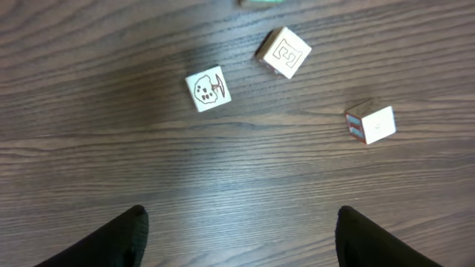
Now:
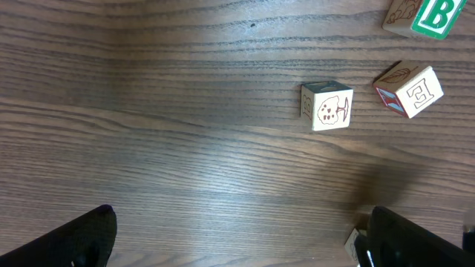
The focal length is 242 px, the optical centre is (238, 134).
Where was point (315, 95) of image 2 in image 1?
[186, 79]
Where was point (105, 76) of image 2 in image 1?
[10, 110]
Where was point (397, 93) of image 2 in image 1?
[265, 58]
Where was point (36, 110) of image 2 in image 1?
out of view
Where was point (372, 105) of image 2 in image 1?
[264, 77]
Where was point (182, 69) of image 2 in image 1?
[75, 88]
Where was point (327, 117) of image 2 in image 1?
[206, 96]
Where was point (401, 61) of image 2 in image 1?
[273, 30]
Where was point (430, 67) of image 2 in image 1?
[285, 28]
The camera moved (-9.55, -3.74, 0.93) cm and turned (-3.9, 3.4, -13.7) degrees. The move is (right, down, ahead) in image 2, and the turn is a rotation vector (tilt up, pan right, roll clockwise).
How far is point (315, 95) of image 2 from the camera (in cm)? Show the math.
In image 1: (186, 79)
Lens distortion: small
With the camera's turn undone = (186, 79) rotated by (3.9, -3.4, 13.7) degrees = (187, 48)
Disparity in x = 187 - 315 = -128 px
Pixels from centre = 187 - 238 = -51 px
Depth = (focal length × move right - pixels from centre × move ahead) / disparity = (242 × (-9.55) - (-51) × 0.93) / (-128) = (-2311.1 - (-47.43)) / (-128) = -2263.67 / (-128) = 17.7 cm
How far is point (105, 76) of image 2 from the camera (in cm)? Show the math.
In image 1: (10, 110)
Lens distortion: small
With the camera's turn undone = (10, 110) rotated by (3.9, -3.4, 13.7) degrees = (-8, 32)
Disparity in x = -8 - 105 = -113 px
Pixels from centre = -8 - 238 = -246 px
Depth = (focal length × move right - pixels from centre × move ahead) / disparity = (242 × (-9.55) - (-246) × 0.93) / (-113) = (-2311.1 - (-228.78)) / (-113) = -2082.32 / (-113) = 18.4 cm
